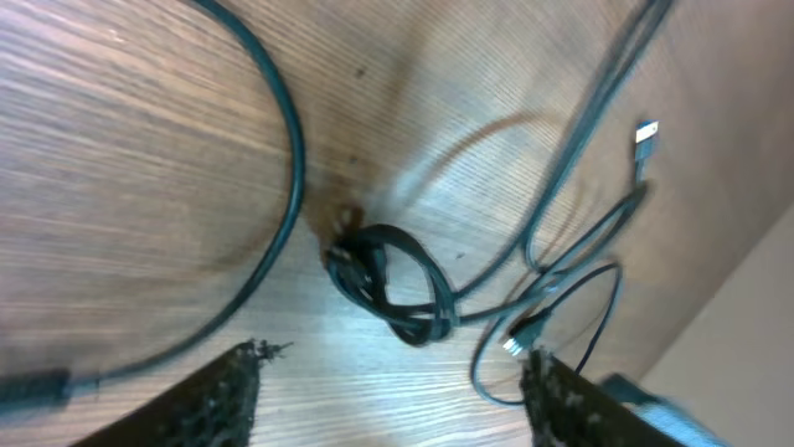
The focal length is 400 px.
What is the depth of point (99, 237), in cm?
14.3
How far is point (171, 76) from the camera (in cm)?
13.0
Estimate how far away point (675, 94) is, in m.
0.30
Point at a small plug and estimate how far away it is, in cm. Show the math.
Position in the image: (525, 333)
Opposite edges: (508, 352), (549, 310)
Apparent size = sqrt((549 - 508)**2 + (352 - 310)**2) = 59 px
Physical size ~ 5.5 cm
Depth = focal length * physical size / apparent size = 400 * 5.5 / 59 = 37.3 cm
